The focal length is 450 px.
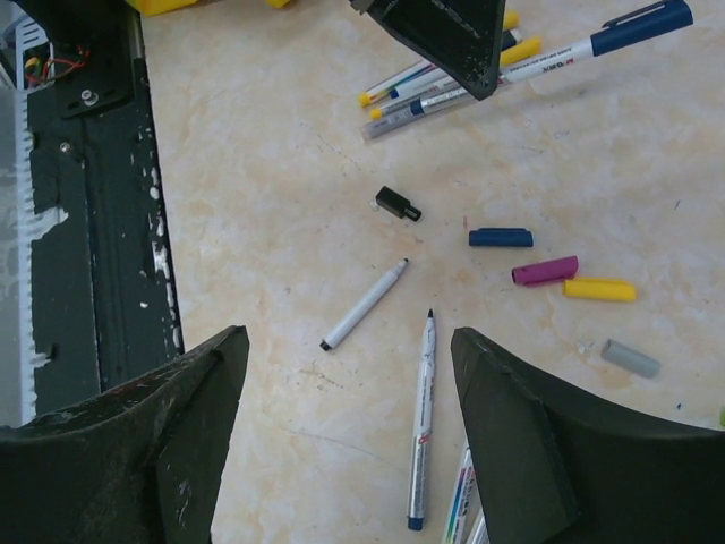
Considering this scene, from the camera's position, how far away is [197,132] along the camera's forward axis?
0.378 metres

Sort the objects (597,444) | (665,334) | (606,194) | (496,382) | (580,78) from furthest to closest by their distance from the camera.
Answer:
(580,78)
(606,194)
(665,334)
(496,382)
(597,444)

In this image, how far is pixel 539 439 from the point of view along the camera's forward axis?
0.268ft

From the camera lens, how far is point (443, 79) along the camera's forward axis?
13.44 inches

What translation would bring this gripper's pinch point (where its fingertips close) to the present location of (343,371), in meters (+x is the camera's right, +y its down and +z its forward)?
(-0.009, 0.045, 0.154)

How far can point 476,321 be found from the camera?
29.7cm

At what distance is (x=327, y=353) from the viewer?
30.8cm

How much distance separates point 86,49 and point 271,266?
28.7 centimetres

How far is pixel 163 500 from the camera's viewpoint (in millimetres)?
86

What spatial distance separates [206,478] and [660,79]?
0.388 m

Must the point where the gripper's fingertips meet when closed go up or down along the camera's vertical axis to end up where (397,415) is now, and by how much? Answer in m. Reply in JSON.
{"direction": "down", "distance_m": 0.071}

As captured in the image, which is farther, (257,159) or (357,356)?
(257,159)

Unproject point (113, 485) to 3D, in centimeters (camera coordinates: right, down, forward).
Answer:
(-3.9, 3.3, 6.8)

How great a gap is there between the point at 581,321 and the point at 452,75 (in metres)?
0.173

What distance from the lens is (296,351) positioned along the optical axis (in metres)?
0.311

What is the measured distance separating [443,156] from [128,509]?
308mm

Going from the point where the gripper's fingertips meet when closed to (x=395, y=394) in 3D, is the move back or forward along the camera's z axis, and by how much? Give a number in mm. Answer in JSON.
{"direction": "forward", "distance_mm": 144}

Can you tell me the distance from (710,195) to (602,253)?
0.083 meters

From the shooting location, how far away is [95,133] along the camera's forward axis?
15.43 inches

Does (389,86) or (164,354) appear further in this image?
(389,86)

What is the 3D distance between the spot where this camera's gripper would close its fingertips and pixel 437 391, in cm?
16.0

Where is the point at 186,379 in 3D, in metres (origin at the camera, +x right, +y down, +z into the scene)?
(-0.039, 0.023, 0.099)

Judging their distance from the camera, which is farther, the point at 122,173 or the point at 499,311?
the point at 122,173

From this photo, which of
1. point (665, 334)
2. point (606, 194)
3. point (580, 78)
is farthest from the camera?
point (580, 78)

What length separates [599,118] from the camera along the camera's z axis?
32.3 cm

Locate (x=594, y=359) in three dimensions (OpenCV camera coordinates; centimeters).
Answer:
(14.7, 5.3, 27.9)

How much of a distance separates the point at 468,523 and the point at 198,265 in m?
0.258
